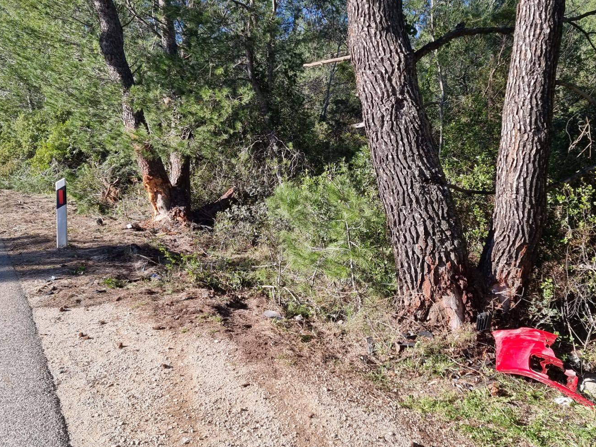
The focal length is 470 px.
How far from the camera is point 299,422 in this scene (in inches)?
134

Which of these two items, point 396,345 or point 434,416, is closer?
point 434,416

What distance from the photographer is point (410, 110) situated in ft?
14.3

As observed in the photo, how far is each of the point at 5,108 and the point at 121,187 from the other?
8077mm

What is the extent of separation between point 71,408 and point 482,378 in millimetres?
3322

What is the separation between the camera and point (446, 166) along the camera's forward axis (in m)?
6.10

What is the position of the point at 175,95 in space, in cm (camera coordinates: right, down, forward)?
(-215, -225, 854)

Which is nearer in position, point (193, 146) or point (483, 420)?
point (483, 420)

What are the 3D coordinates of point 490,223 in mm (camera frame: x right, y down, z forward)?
(2231, -5, 5397)

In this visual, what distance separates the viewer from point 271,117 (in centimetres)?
957

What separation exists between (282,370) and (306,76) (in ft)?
29.7

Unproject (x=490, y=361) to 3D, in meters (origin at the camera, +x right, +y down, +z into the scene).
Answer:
(1.77, 1.27, 4.25)

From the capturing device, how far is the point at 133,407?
353cm

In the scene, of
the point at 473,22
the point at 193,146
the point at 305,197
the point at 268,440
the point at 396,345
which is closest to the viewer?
the point at 268,440

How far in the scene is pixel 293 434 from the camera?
3267 mm

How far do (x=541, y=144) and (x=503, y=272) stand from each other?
129 cm

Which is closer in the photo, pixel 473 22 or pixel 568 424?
pixel 568 424

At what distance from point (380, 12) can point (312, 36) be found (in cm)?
683

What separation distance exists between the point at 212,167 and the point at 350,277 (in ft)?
18.1

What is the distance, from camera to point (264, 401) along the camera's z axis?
3.65 m

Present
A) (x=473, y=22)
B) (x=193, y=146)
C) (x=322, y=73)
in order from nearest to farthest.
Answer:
1. (x=193, y=146)
2. (x=473, y=22)
3. (x=322, y=73)

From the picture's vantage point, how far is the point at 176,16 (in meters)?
8.34

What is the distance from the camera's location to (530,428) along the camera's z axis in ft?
11.1
